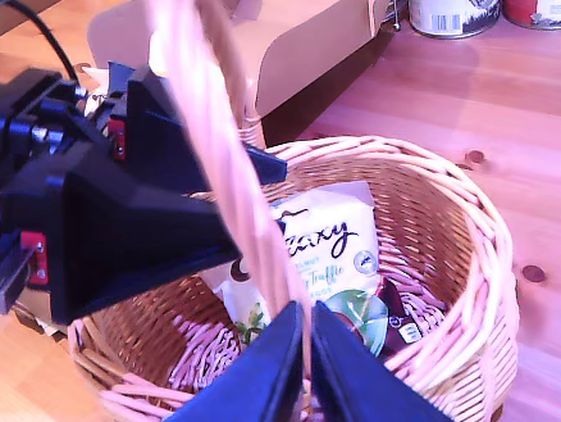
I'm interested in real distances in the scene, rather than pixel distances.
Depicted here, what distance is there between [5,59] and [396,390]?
0.895 metres

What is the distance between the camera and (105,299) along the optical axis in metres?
0.218

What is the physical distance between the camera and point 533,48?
58.9 cm

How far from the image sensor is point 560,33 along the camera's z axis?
1.953 ft

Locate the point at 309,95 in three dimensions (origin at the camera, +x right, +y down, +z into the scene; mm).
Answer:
(31, -124, 620)

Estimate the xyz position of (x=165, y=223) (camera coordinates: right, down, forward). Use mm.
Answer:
(-41, 5, 209)

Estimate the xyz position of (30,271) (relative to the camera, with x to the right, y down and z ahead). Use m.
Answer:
(-0.081, 0.019, 0.192)

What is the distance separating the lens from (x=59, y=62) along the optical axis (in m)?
0.797

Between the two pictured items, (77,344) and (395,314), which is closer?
(77,344)

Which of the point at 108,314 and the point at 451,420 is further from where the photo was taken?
the point at 108,314

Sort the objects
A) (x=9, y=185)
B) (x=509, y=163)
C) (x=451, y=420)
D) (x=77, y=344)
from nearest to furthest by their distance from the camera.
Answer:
(x=451, y=420)
(x=9, y=185)
(x=77, y=344)
(x=509, y=163)

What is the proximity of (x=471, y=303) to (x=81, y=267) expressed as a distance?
0.155 m

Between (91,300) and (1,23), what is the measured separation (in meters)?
0.859

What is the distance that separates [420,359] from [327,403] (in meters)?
0.139

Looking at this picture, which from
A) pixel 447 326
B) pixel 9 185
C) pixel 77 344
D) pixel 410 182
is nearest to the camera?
pixel 9 185

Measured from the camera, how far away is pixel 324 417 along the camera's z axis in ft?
0.350

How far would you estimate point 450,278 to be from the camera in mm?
343

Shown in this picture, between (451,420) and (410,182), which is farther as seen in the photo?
(410,182)

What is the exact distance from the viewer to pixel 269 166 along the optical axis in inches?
10.69

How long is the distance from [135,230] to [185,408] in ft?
0.422

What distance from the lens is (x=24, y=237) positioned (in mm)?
187

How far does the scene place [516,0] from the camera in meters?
0.606

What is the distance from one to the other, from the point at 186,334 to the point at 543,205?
0.278 meters
